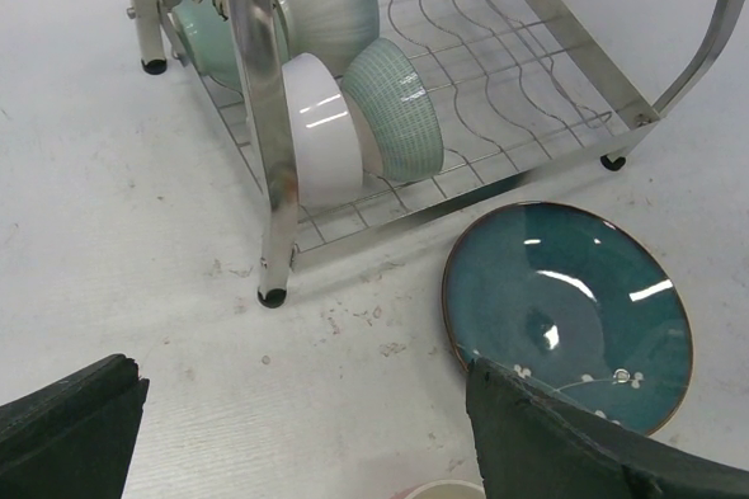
1. Is the gap between the gripper fingertips and the white bowl @ (x=324, y=131) larger than 14 cm, measured in a straight line? Yes or no?
Yes
2. Which side of the mint-green bowl @ (x=384, y=90) are the jaws on in the picture, left or right?
Left
